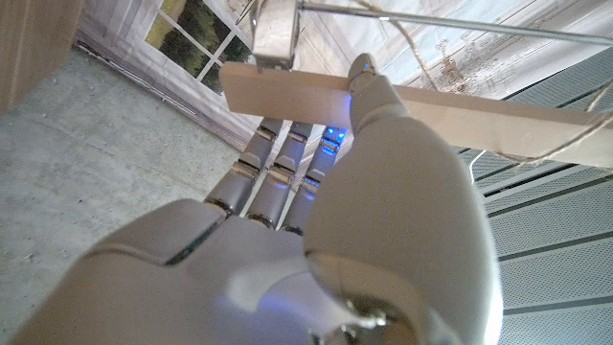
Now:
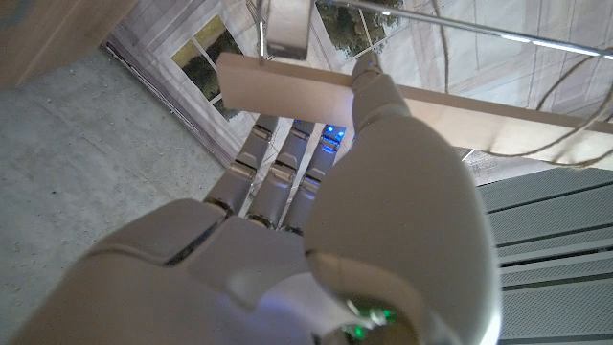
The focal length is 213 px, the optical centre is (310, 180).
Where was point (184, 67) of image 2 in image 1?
[161, 47]
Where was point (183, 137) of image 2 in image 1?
[182, 123]
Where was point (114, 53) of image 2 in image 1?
[88, 50]
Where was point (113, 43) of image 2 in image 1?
[84, 39]
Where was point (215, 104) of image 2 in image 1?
[202, 81]
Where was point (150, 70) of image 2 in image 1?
[129, 60]
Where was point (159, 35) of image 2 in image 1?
[125, 17]
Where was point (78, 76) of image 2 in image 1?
[62, 84]
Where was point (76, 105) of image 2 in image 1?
[71, 115]
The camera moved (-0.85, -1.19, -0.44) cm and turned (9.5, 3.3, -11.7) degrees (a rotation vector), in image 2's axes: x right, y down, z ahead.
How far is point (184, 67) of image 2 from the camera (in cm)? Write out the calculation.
In image 1: (161, 47)
Lens distortion: small, but non-square pixels can throw off triangulation
Depth ≈ 53.3 cm
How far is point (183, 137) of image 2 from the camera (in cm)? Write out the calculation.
In image 1: (182, 123)
Lens distortion: small
Without the rotation = (182, 123) rotated by (-9.5, -3.3, 11.7) degrees = (181, 132)
Parallax in y = 132 - 137 = -5 px, too small to triangulate
Depth ≈ 69.1 cm
